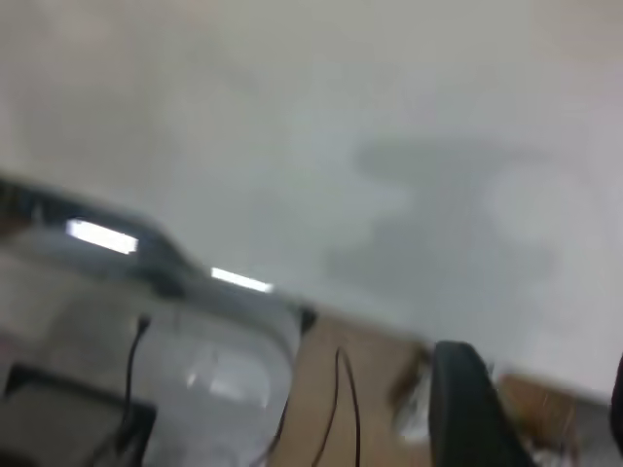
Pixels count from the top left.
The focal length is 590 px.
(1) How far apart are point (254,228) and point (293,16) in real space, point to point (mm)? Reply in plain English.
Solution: 152 millimeters
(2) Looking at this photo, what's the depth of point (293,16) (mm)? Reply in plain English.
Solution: I'd estimate 417 millimeters.
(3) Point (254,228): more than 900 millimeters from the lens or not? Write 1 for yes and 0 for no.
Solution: 0
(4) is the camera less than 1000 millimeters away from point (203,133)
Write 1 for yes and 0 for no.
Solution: 1
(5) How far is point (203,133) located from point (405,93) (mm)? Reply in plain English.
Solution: About 146 millimeters.
